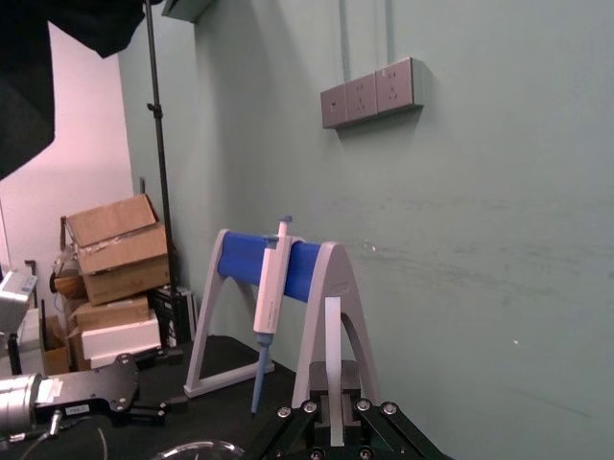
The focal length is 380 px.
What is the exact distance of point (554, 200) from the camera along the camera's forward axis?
0.571 metres

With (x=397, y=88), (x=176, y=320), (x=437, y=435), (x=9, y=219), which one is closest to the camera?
(x=397, y=88)

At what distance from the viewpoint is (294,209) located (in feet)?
3.550

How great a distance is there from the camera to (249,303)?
2.216 ft

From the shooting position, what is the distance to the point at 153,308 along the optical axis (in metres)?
1.834

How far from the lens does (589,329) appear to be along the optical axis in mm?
555

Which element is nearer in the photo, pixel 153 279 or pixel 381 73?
pixel 381 73

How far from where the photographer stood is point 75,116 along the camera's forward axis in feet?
7.357

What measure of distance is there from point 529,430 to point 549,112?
0.526m

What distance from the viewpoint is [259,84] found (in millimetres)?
1149

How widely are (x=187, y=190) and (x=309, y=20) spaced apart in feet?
3.215

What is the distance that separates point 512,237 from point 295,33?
0.749m

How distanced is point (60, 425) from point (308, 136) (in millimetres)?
802

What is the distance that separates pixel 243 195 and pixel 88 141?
156.5 cm

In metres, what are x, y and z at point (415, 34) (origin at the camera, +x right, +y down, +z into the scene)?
(0.202, -0.387, 0.720)

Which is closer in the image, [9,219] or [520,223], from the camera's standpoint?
[520,223]

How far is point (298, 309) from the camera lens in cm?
111.1

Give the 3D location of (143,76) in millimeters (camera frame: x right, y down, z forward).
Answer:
(-904, -866, 2026)

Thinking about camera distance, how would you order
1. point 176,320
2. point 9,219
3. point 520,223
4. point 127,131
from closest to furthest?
point 520,223
point 176,320
point 9,219
point 127,131

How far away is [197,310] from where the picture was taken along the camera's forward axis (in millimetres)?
1769

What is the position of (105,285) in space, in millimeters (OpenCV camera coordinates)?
(-912, 218, 1665)

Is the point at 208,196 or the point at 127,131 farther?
the point at 127,131

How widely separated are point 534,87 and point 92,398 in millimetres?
722
